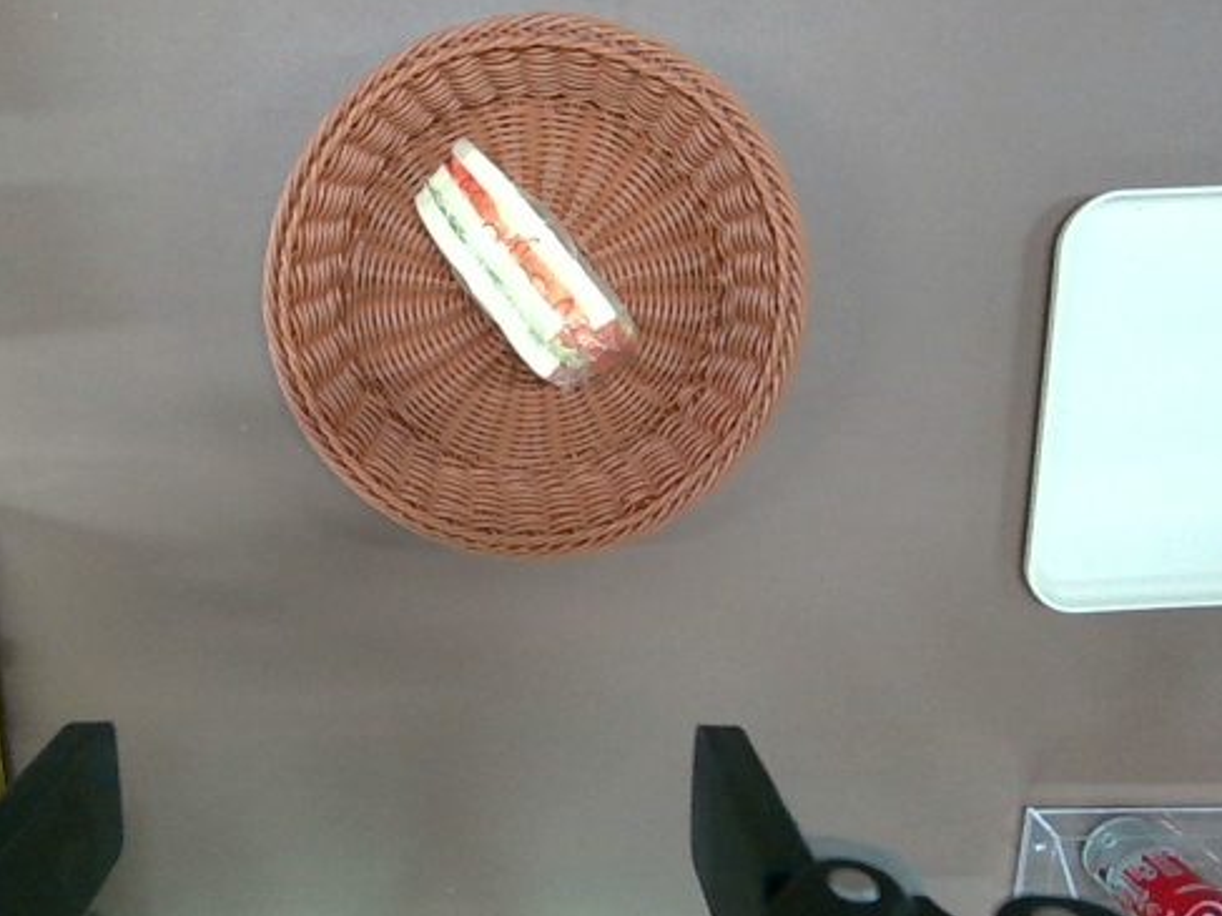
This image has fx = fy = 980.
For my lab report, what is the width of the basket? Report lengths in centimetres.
About 29.1 centimeters.

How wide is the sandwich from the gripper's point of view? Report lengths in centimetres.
About 5.2 centimeters.

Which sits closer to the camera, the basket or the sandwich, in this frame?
The sandwich.

